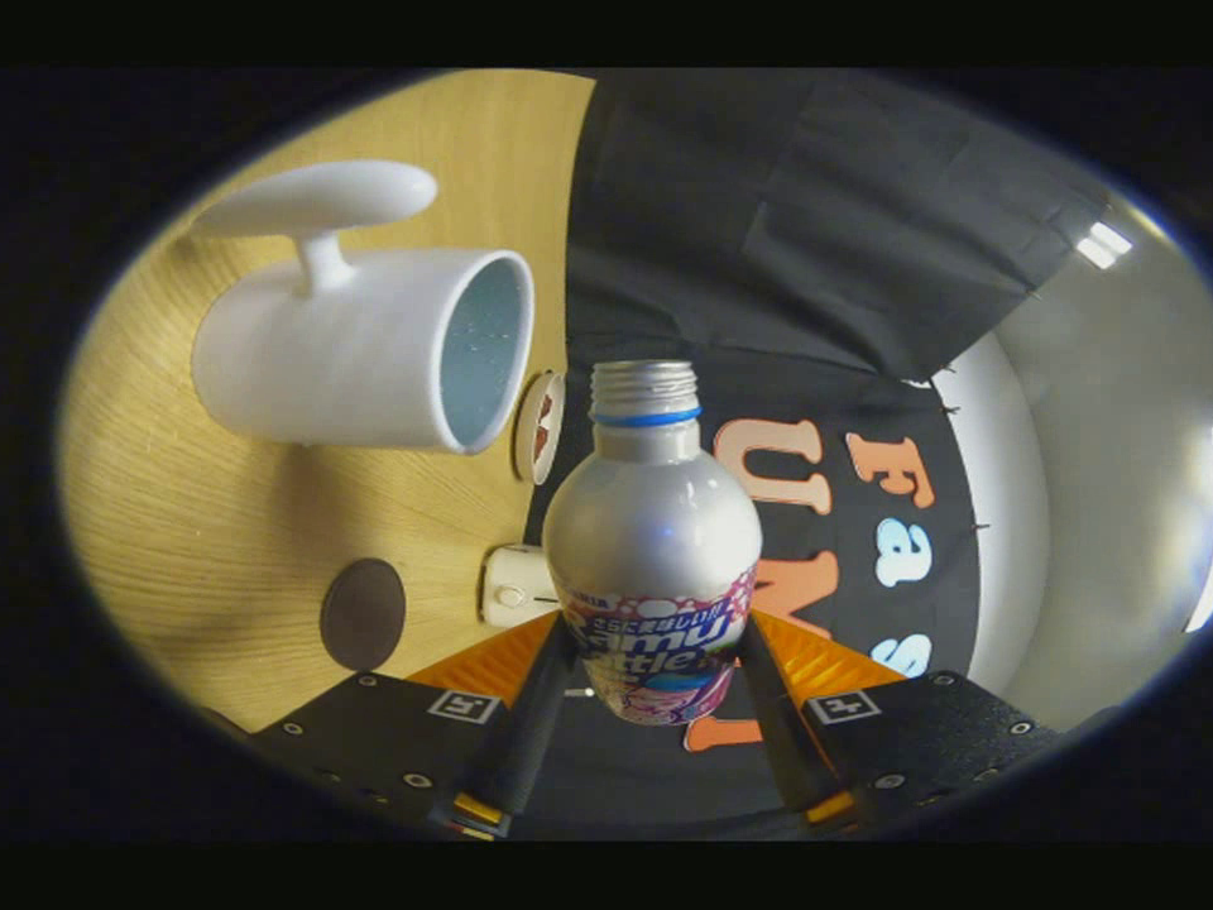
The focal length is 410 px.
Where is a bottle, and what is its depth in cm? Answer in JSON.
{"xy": [650, 539], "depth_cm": 9.8}
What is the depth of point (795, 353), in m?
0.999
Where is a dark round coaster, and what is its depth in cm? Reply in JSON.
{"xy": [363, 608], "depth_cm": 19.8}
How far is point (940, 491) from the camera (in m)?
0.966
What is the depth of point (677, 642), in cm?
10.8
